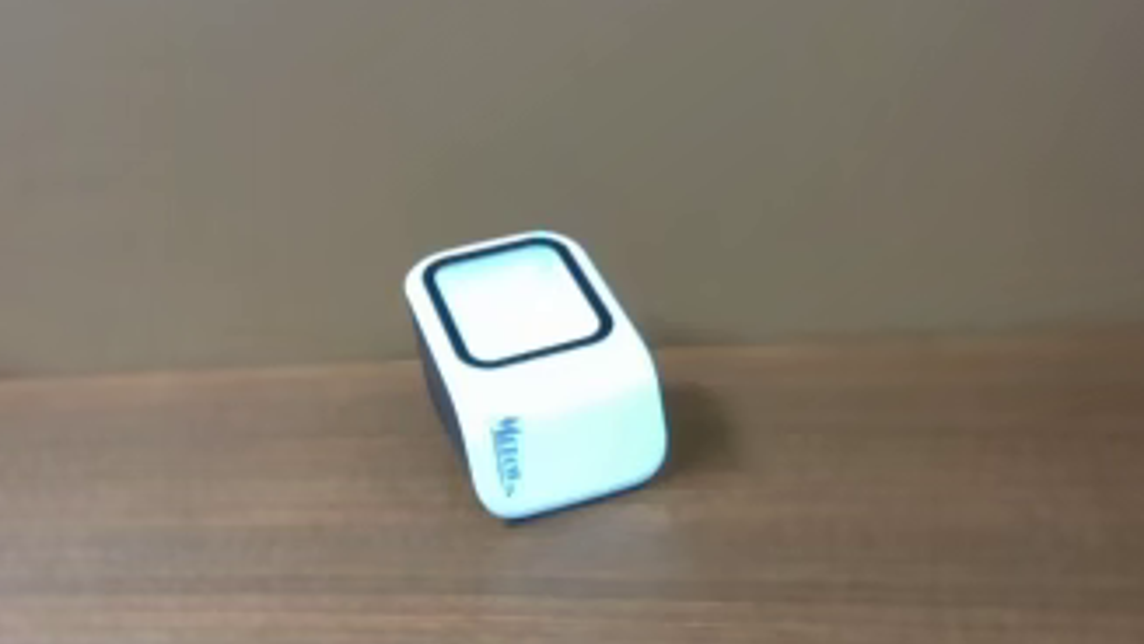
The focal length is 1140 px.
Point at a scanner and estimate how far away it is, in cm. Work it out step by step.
Position in the image: (533, 376)
Endpoints: (438, 398), (643, 341)
Size in pixels = sqrt((643 - 438)^2 + (398 - 341)^2) = 213 px
True size: about 9.3 cm
Depth = focal length * true size / size in pixels = 1140 * 9.3 / 213 = 49.8 cm
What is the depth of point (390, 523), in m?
0.509
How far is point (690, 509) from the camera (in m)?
0.486
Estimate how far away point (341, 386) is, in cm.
64.8
